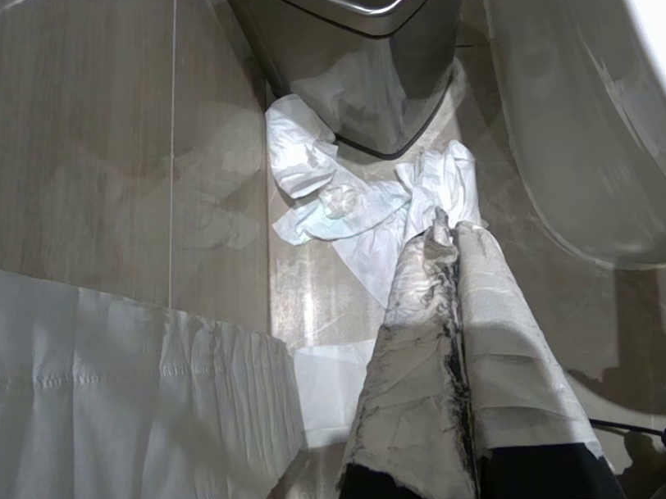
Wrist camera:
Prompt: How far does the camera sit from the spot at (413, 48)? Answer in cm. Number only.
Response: 50.7

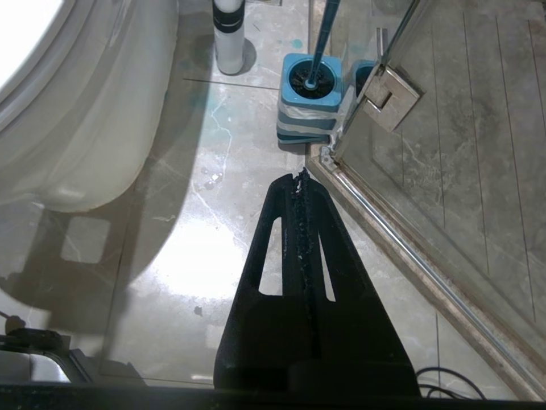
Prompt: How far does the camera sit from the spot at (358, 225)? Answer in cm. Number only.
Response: 70.8

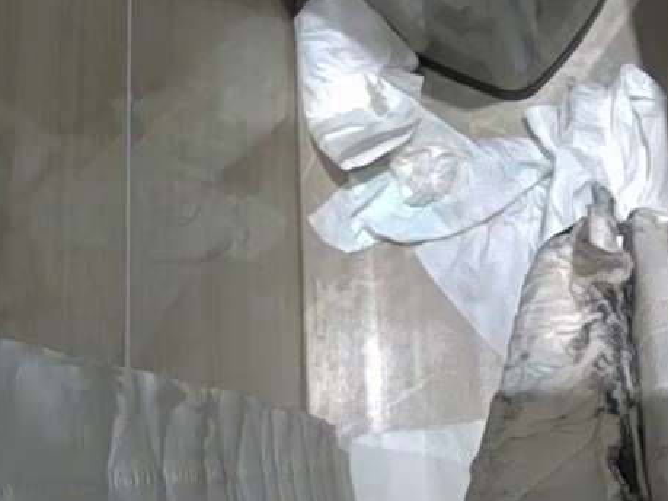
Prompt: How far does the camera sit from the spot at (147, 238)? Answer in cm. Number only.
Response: 42.5

